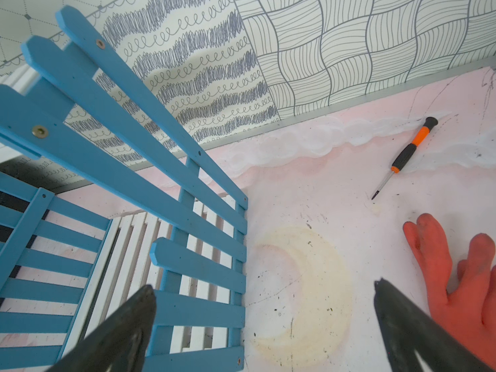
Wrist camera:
How far apart are the fingertips and the orange glove at 473,311 (millimetres)? Tell me briefly.
Roughly 224 mm.

Distance from the end of the fingers to the orange-and-black screwdriver at 406,154, please. Answer in millimetres. Tell me briefly.
Roughly 301 mm.

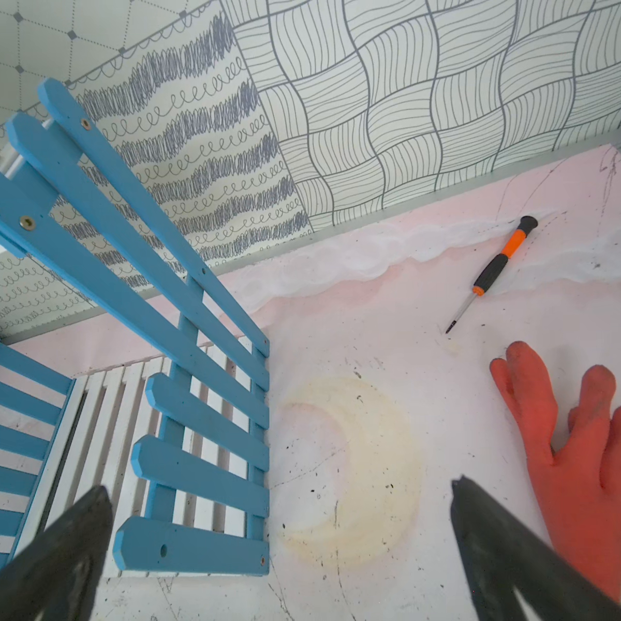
How far apart are the fingertips and the orange glove at 583,479 (millimetres)? Tell me briefly.
Roughly 238 mm.

Distance from the end of the fingers to the orange-and-black screwdriver at 528,223, please. Answer in millimetres. Tell me briefly.
Roughly 380 mm.

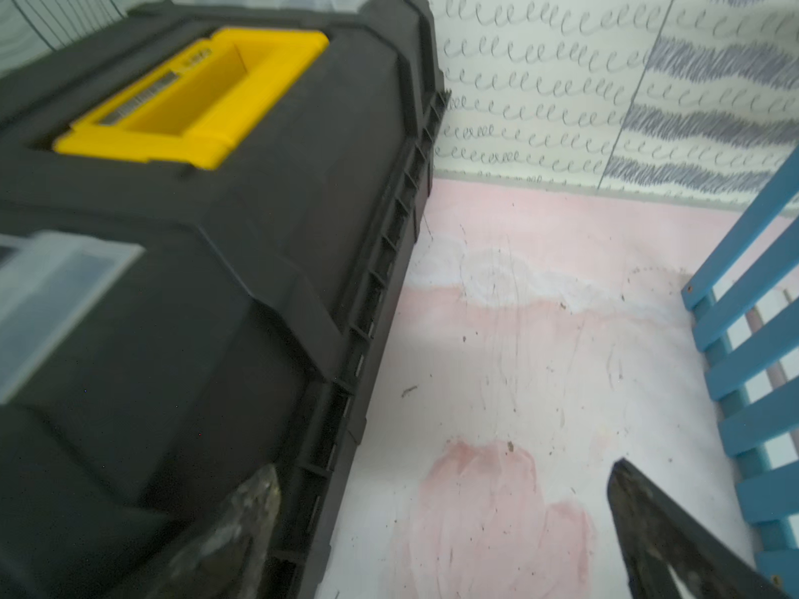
How far apart are the fingertips and the black toolbox at 211,373 (millimetres)? Tell me briefly.
Roughly 70 mm.

